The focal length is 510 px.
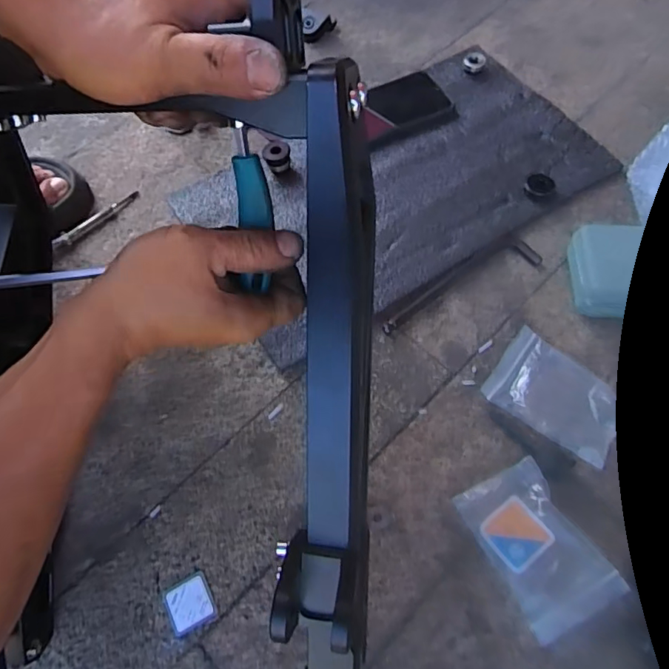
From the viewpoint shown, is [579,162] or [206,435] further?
[579,162]

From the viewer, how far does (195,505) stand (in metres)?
0.427

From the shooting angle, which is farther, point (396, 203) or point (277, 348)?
point (396, 203)

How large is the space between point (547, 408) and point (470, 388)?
68 mm

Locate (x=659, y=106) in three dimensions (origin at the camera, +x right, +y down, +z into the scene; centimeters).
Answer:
(38.1, -26.7, 59.8)

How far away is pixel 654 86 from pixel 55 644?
0.832 m

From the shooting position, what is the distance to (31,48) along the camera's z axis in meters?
0.232

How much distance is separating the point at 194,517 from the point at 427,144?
454 mm

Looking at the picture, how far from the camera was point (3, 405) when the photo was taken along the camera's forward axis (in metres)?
0.244

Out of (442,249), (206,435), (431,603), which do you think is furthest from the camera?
(442,249)

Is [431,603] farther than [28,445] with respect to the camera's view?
Yes

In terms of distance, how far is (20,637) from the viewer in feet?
1.170

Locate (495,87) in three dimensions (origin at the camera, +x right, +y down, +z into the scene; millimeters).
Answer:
(194, -298, 615)

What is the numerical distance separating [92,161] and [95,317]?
42.1 centimetres

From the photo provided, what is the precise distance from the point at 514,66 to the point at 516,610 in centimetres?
60.3

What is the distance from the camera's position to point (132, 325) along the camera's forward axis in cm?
25.8

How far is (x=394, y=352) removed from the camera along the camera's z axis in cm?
48.0

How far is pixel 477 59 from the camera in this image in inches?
24.40

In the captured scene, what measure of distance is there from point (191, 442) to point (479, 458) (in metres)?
0.251

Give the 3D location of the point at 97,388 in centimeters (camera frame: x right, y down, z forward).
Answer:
(-11.6, 2.6, 25.0)

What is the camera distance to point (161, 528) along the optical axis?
0.419 meters

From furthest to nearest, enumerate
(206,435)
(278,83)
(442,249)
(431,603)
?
(442,249)
(206,435)
(431,603)
(278,83)

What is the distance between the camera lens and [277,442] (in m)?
0.448
